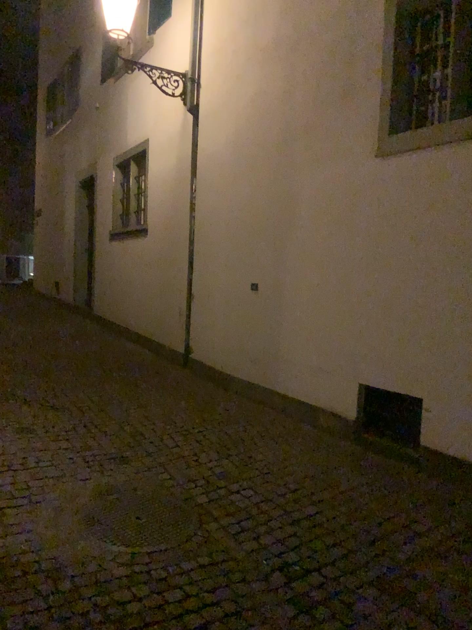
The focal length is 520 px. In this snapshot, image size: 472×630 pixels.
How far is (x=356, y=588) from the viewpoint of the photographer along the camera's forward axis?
254 cm

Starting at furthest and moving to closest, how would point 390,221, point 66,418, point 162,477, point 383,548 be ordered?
point 66,418
point 390,221
point 162,477
point 383,548

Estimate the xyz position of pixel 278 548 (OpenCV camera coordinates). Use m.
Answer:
(0.24, 1.32, 2.88)

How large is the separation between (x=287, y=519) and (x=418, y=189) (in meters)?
2.51

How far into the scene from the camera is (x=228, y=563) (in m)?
2.73

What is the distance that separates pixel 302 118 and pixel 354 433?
2.89 metres

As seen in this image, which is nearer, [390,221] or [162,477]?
[162,477]

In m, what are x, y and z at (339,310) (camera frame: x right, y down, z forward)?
(0.91, 0.02, 4.55)

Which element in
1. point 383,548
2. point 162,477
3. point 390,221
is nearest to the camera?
point 383,548

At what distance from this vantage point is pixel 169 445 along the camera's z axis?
4.29 m

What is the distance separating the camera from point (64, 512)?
312cm

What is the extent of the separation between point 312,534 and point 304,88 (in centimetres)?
380

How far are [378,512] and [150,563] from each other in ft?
4.70

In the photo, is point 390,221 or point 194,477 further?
point 390,221

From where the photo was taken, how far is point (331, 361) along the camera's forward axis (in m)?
4.63

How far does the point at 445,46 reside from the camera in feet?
12.3

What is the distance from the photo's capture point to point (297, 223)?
16.3ft

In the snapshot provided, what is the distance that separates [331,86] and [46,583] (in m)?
4.26

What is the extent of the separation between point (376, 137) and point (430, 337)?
1675 mm

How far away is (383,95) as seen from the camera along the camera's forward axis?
4250mm

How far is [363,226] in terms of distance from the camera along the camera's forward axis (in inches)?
170

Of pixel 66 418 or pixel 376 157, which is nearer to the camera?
pixel 376 157

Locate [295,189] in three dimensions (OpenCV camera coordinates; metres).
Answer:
(0.57, -1.13, 4.98)
